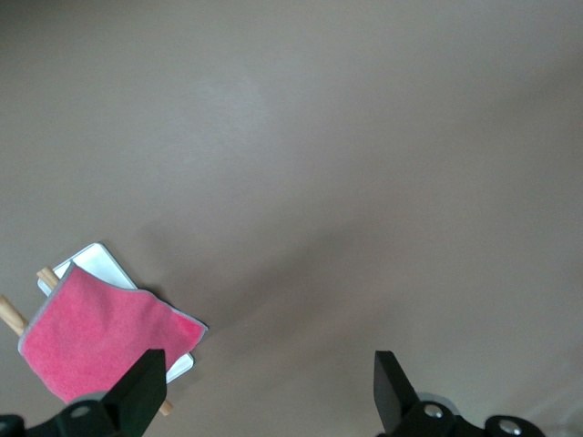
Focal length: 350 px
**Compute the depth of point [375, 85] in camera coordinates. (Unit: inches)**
It's about 20.3 inches away.

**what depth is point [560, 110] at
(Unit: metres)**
0.554 metres or so.

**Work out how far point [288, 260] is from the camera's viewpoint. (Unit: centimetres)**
Depth: 54.6 centimetres.

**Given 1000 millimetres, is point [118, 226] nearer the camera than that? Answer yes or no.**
Yes

